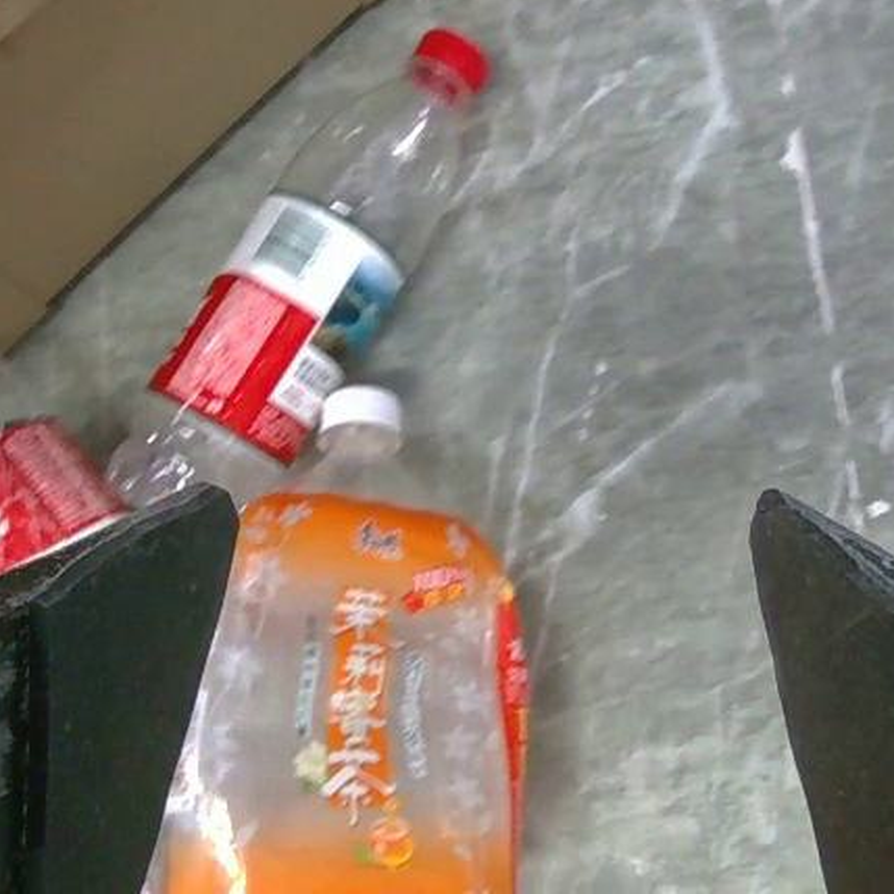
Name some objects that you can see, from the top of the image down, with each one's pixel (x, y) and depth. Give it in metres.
- clear plastic bottle: [313, 280], 0.330 m
- clear plastic bottle: [361, 713], 0.275 m

